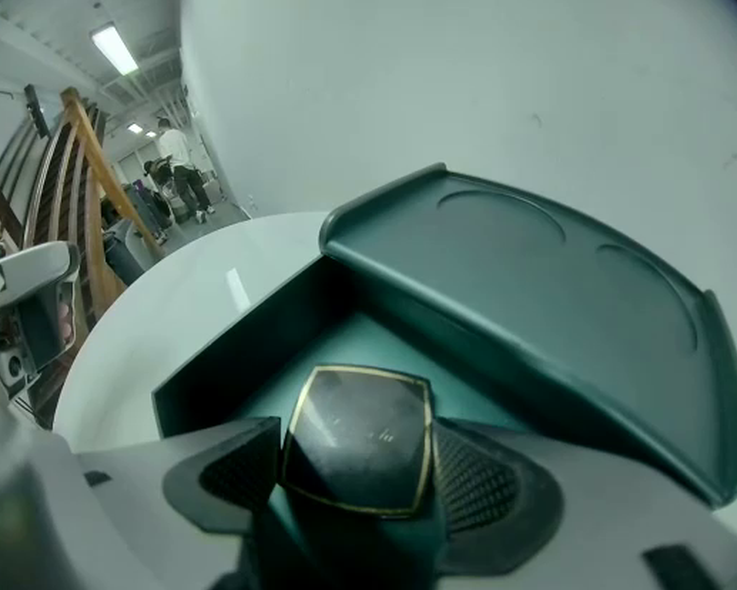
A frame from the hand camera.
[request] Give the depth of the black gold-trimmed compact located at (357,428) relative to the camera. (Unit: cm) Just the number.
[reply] 8
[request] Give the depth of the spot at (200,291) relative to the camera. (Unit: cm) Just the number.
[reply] 22
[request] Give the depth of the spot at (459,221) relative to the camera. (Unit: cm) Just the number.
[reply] 12
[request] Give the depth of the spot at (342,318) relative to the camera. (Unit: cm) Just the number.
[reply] 16
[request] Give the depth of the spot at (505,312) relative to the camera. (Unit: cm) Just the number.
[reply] 7
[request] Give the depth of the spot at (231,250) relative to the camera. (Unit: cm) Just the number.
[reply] 28
